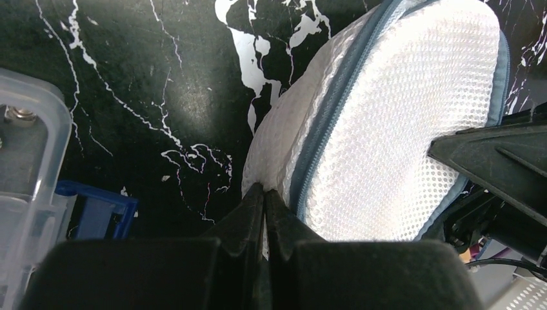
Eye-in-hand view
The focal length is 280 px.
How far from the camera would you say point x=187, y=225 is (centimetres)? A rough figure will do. The estimated depth of point x=187, y=225 from the camera is 14 cm.
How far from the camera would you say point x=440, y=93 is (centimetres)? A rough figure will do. The estimated depth of point x=440, y=93 from the camera is 15 cm.
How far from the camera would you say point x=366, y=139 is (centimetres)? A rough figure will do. The estimated depth of point x=366, y=139 from the camera is 13 cm.
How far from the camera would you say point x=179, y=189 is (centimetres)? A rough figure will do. The estimated depth of point x=179, y=189 from the camera is 13 cm.
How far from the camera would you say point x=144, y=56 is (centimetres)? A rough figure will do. The estimated depth of point x=144, y=56 from the camera is 10 cm.
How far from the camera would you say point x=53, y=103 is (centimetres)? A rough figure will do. The estimated depth of point x=53, y=103 from the camera is 7 cm.
